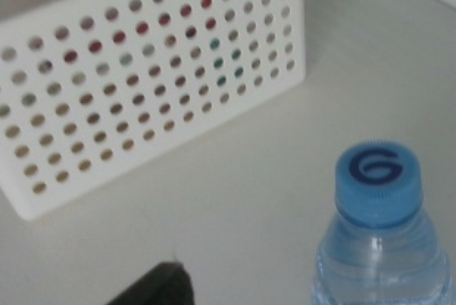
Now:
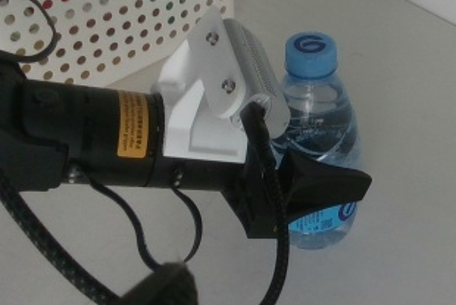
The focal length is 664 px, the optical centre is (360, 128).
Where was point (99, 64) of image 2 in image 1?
[125, 140]
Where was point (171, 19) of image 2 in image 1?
[221, 80]
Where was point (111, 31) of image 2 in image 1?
[139, 98]
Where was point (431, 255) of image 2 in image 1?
out of view
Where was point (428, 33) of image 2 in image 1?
out of view
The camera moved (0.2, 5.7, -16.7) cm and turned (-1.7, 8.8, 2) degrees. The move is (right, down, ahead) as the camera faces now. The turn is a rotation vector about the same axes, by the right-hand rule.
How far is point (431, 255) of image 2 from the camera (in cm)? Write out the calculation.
Match in image 1: out of view, so can't triangulate
Depth by eye ~ 50.5 cm
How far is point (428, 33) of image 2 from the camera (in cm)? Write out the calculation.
Match in image 1: out of view, so can't triangulate
Depth by eye ~ 73.4 cm
